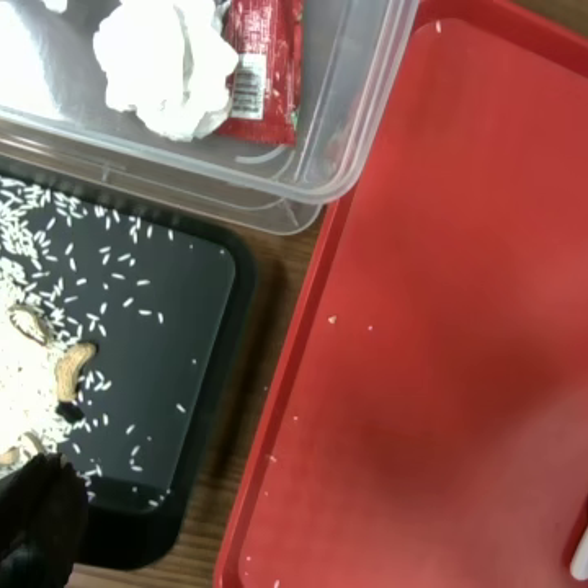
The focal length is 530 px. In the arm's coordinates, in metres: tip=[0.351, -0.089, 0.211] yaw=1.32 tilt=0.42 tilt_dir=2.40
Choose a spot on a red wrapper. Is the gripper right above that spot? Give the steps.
Red wrapper: pixel (262, 31)
Going straight down, the gripper lands at: (257, 320)
Gap right in the picture ≈ 0.002 m
Gap up in the picture ≈ 0.154 m
Picture right, in the arm's axes = (cos(yaw), sin(yaw)) = (cos(1.32), sin(1.32)) = (0.248, 0.969)
Picture up, in the arm's axes = (-sin(yaw), cos(yaw)) = (-0.969, 0.248)
Move = gap right × picture right + gap up × picture up = 0.002 × (0.248, 0.969) + 0.154 × (-0.969, 0.248) = (-0.149, 0.040) m
Goal = tip + move = (0.351, -0.089) + (-0.149, 0.040) = (0.202, -0.049) m
Length of the move = √((-0.149)² + 0.040²) = 0.154 m
Lined up (within 0.02 m)? 0.154 ≥ 0.02, so no
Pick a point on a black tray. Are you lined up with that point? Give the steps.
Black tray: pixel (167, 369)
Going straight down, the gripper lands at: (257, 320)
Gap right in the picture ≈ -0.051 m
Gap up in the picture ≈ -0.029 m
Picture right, in the arm's axes = (cos(yaw), sin(yaw)) = (cos(1.32), sin(1.32)) = (0.248, 0.969)
Picture up, in the arm's axes = (-sin(yaw), cos(yaw)) = (-0.969, 0.248)
Move = gap right × picture right + gap up × picture up = -0.051 × (0.248, 0.969) + (-0.029) × (-0.969, 0.248) = (0.015, -0.057) m
Goal = tip + move = (0.351, -0.089) + (0.015, -0.057) = (0.366, -0.146) m
Length of the move = √(0.015² + (-0.057)²) = 0.059 m
Lined up (within 0.02 m)? 0.059 ≥ 0.02, so no
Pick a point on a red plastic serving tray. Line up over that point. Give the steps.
Red plastic serving tray: pixel (549, 234)
Going straight down, the gripper lands at: (257, 320)
Gap right in the picture ≈ 0.188 m
Gap up in the picture ≈ 0.052 m
Picture right, in the arm's axes = (cos(yaw), sin(yaw)) = (cos(1.32), sin(1.32)) = (0.248, 0.969)
Picture up, in the arm's axes = (-sin(yaw), cos(yaw)) = (-0.969, 0.248)
Move = gap right × picture right + gap up × picture up = 0.188 × (0.248, 0.969) + 0.052 × (-0.969, 0.248) = (-0.004, 0.195) m
Goal = tip + move = (0.351, -0.089) + (-0.004, 0.195) = (0.347, 0.106) m
Length of the move = √((-0.004)² + 0.195²) = 0.195 m
Lined up already (within 0.02 m)? 0.195 ≥ 0.02, so no
